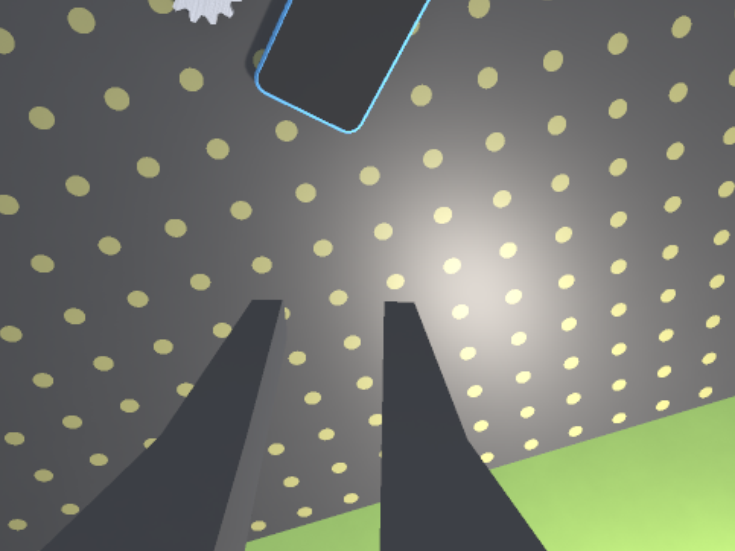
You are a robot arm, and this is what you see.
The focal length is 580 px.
1. Between the spot at pixel x=283, y=390 and the spot at pixel x=400, y=221, which is nearer the lens? Tell me briefly.
The spot at pixel x=400, y=221.
2. How far is the spot at pixel x=79, y=376 from where the picture was taken? Tell me briefly.
Looks like 433mm.
3. Please tell me the depth of the spot at pixel x=327, y=458 as seen from the camera. Tell me briefly.
Around 518mm.
